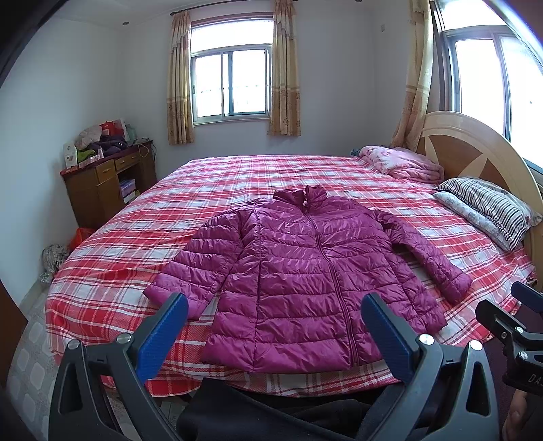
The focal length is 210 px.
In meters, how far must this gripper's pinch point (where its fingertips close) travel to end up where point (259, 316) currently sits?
0.220

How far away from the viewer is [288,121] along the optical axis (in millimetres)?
2057

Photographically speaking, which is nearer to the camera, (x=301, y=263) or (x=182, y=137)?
(x=301, y=263)

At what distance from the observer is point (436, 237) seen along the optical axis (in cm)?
50.8

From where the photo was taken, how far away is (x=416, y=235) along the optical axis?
18.52 inches

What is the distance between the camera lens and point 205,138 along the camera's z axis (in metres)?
2.228

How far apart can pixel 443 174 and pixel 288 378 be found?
1505 mm

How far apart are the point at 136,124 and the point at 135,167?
68.1 cm

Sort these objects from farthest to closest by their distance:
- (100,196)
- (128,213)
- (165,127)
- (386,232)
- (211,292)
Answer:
(165,127) → (100,196) → (128,213) → (386,232) → (211,292)

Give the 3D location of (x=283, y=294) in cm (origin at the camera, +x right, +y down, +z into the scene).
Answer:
(1.8, 10.7, 35.1)

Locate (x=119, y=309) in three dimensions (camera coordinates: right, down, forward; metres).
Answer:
(-0.298, 0.149, 0.303)

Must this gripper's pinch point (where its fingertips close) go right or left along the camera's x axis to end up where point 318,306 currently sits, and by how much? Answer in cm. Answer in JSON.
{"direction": "right", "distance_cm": 7.7}

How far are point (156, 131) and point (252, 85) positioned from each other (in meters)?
1.316

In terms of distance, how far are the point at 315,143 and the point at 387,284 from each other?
2.240m

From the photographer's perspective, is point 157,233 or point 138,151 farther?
point 138,151

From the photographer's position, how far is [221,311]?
1.063 feet

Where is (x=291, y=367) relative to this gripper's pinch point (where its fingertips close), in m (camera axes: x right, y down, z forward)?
(0.026, 0.156, 0.120)

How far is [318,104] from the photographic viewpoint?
2.032 metres

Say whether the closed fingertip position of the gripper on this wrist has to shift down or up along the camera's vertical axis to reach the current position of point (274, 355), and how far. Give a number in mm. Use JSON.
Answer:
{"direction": "down", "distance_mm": 143}

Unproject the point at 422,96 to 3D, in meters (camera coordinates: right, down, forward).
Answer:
(1.118, -1.020, 0.999)

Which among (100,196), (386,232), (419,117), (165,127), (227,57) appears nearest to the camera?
(386,232)

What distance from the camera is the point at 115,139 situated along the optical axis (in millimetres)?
1562

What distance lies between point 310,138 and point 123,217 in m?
2.147

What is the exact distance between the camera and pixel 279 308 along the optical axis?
331mm

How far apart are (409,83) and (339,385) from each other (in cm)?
187.4

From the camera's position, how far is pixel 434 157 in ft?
3.666
